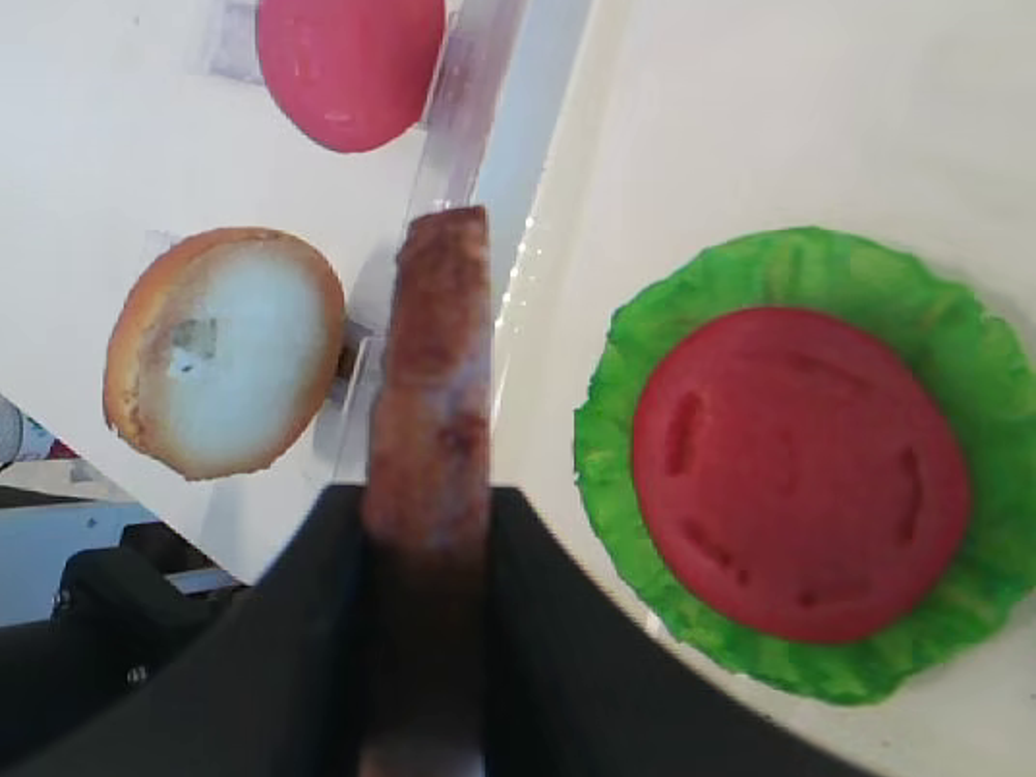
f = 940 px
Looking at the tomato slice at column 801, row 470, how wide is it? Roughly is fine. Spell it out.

seventy-nine millimetres

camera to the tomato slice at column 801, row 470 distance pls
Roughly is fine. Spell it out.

two hundred forty millimetres

